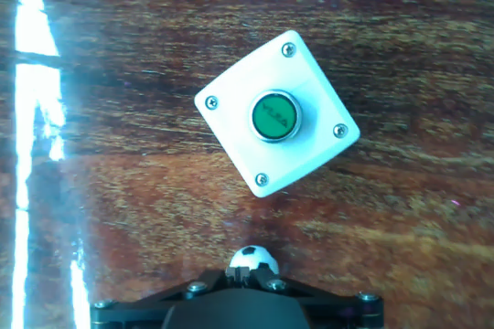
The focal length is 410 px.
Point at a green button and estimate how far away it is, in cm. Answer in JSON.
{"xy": [274, 113], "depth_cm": 21.9}
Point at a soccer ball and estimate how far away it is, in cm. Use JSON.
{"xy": [252, 256], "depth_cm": 28.7}
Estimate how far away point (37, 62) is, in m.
0.319
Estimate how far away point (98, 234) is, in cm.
33.1
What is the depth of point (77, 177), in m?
0.328
